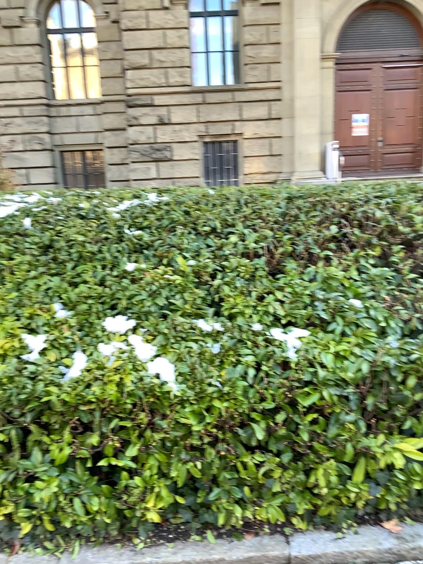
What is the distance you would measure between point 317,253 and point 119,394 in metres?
1.38

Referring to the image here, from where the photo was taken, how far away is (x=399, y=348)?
2.15m

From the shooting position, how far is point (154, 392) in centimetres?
201

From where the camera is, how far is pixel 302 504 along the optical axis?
2.08 m

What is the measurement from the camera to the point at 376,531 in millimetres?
2084

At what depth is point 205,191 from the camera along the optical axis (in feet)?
11.3

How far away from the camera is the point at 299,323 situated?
228cm

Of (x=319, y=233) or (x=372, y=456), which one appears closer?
(x=372, y=456)

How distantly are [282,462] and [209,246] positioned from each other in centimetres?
124

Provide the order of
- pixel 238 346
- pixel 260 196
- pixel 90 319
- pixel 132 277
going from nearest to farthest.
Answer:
pixel 238 346, pixel 90 319, pixel 132 277, pixel 260 196

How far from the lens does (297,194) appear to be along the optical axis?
3.26 m

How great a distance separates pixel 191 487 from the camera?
6.88ft

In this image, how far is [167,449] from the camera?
2.07 meters

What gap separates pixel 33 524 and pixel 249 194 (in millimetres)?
2340

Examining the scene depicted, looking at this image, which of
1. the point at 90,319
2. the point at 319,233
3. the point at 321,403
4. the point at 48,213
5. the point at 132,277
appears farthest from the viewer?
the point at 48,213

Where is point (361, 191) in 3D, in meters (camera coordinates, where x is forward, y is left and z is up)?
(3.27, -1.06, 0.59)

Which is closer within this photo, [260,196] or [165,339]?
[165,339]

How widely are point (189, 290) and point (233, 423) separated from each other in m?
0.70

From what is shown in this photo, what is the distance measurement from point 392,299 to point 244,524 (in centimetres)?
129

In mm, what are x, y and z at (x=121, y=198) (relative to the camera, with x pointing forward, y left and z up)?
(3371, 646, 560)

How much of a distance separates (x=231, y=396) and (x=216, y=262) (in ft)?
2.83

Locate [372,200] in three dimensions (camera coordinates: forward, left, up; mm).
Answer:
(3141, -1089, 507)

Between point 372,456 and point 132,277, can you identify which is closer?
point 372,456
